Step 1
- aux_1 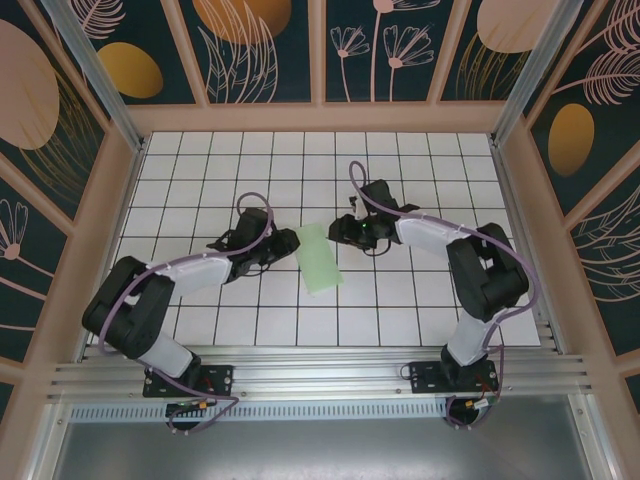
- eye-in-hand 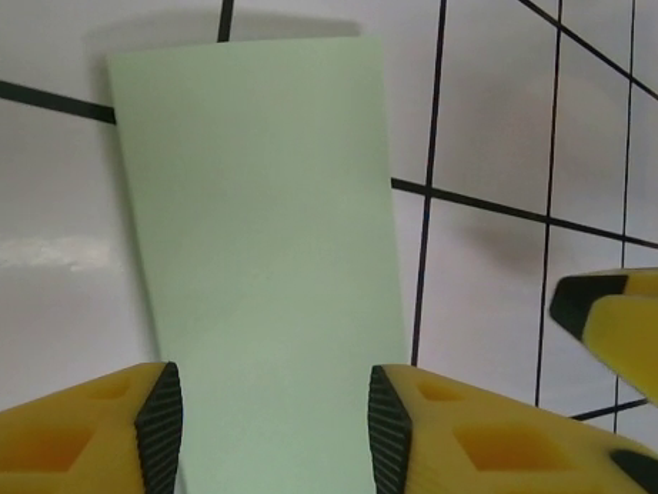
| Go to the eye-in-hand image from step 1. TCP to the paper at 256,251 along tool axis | 2.7 in |
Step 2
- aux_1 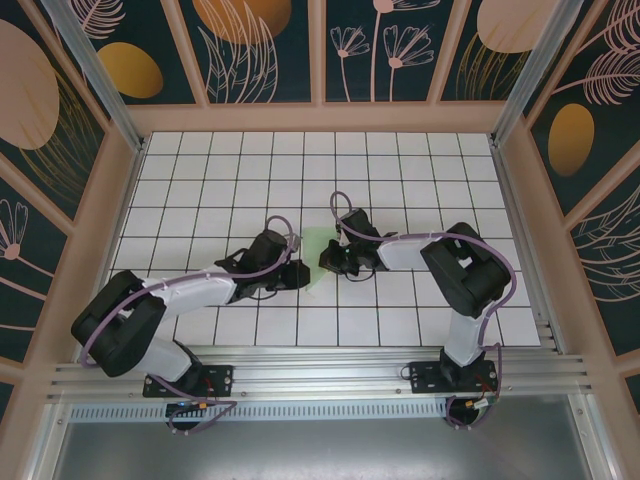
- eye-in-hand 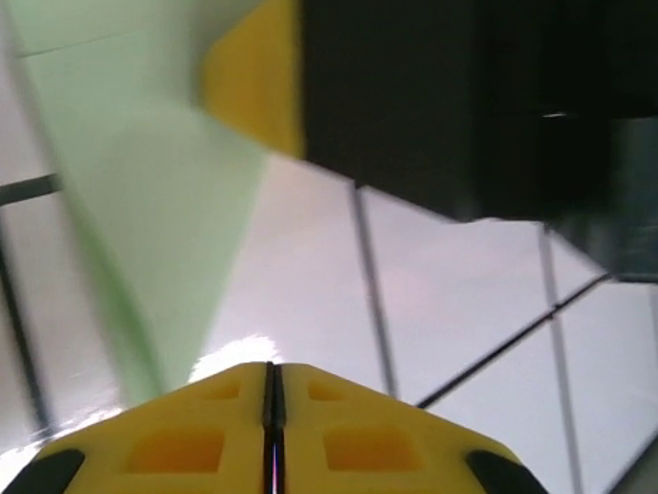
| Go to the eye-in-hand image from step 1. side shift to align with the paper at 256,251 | left 0.2 in |
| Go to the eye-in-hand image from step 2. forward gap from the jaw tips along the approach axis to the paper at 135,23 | 2.6 in |
